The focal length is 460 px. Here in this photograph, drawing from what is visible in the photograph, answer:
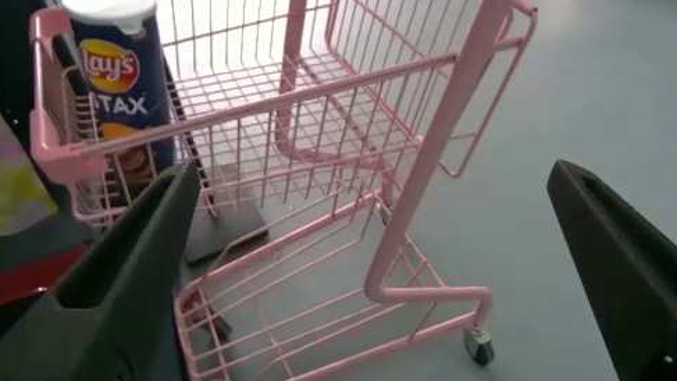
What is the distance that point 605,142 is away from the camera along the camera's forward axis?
4.982 ft

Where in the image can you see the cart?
(435, 123)

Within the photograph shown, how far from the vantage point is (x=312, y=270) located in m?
1.131

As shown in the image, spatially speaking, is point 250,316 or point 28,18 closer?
point 28,18

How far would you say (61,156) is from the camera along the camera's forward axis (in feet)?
1.200

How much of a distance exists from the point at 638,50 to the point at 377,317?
1.704m

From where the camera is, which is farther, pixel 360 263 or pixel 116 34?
pixel 360 263

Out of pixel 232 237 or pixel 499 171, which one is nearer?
pixel 232 237

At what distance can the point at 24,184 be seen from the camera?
0.566 m

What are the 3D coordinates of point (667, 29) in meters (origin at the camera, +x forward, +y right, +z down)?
(2.021, 1.468, -0.715)

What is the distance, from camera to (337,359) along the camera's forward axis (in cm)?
97.4

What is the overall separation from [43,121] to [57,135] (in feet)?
0.090

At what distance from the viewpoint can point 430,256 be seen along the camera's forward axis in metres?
1.190

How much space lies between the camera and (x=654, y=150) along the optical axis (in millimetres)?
1501

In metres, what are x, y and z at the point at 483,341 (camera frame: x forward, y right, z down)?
(0.962, 0.308, 0.322)

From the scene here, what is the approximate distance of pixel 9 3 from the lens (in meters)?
0.626

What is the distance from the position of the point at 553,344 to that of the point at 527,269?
200 millimetres

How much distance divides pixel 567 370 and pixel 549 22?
5.292 ft
